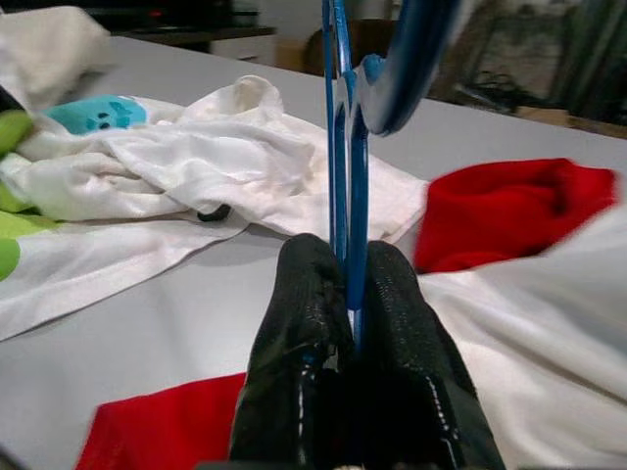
How far back from pixel (313,328) is pixel (70,354) along the optical axis? -> 122 mm, approximately.
I want to know how far pixel (234,184) is from the camera. -> Somewhere near 276 mm.
Checking: how far is pixel (121,441) from my camera right now? -> Maybe 139 mm.
Let me know the depth of pixel (30,239). -> Estimated at 218 mm.
farther from camera: pixel (268,228) than pixel (463,209)? Return a boolean. -> true
Estimate the true distance between pixel (234,184) and pixel (313,328). -> 228 mm or so.
Judging from the image, how far is pixel (30,239) from pixel (70,354)? -> My estimate is 77 mm.
So how far is pixel (268,228) from pixel (121,441)? -> approx 166 mm
